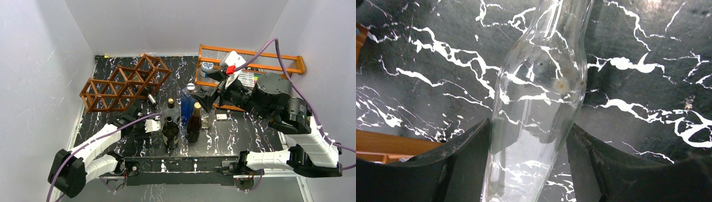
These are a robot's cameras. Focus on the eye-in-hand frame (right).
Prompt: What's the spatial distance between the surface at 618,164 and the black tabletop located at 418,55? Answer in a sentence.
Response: In the real scene, the surface at 618,164 and the black tabletop located at 418,55 are separated by 20.2 cm, point to point.

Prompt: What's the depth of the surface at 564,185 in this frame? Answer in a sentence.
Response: From the viewpoint of this photo, the surface at 564,185 is 21.1 cm away.

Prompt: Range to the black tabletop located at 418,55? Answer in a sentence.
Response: In camera coordinates, the black tabletop located at 418,55 has a depth of 18.5 cm.

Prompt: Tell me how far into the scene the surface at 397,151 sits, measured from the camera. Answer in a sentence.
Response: The surface at 397,151 has a depth from the camera of 18.8 cm.

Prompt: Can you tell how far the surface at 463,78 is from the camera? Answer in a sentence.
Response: The depth at the surface at 463,78 is 18.2 cm.

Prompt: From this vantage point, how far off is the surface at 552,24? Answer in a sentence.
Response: From the lens, the surface at 552,24 is about 11.2 cm away.

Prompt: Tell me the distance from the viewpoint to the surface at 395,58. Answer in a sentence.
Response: The surface at 395,58 sits 19.8 cm from the camera.

